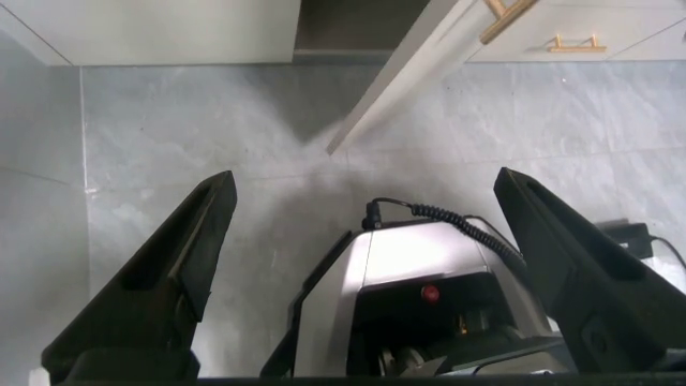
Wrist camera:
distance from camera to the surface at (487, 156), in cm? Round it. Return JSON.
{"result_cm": 92}
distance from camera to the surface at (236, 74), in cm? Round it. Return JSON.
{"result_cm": 80}
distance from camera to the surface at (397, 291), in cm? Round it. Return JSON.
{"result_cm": 59}
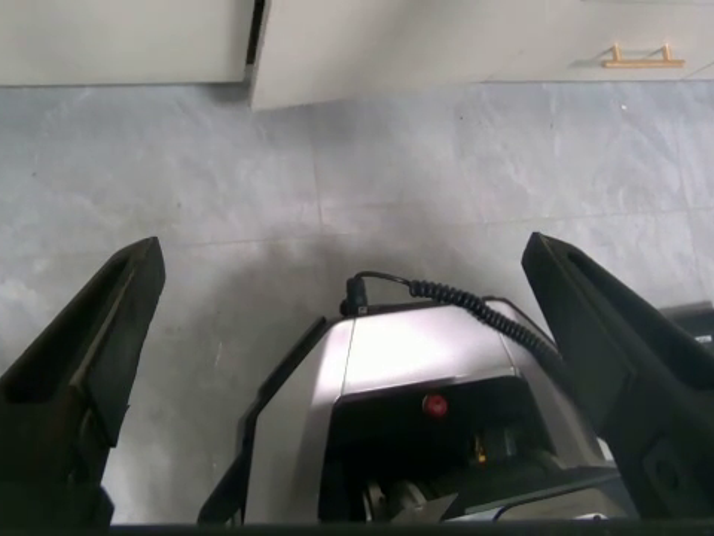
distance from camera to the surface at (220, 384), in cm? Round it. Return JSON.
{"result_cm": 76}
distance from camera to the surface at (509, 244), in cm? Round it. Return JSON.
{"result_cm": 94}
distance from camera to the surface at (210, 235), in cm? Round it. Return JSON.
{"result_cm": 77}
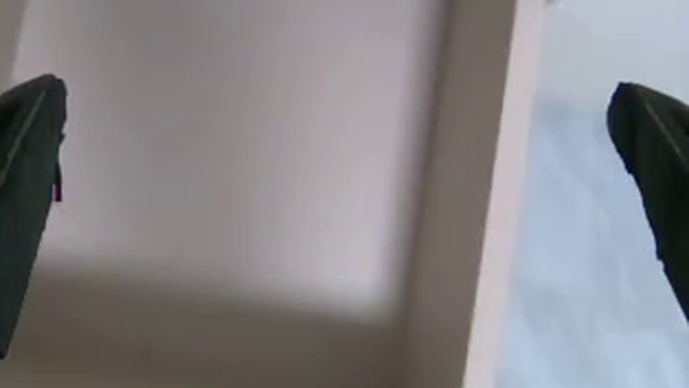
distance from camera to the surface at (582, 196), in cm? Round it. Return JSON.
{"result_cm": 100}
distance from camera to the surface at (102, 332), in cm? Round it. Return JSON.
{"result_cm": 54}
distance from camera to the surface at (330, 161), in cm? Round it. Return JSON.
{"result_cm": 56}
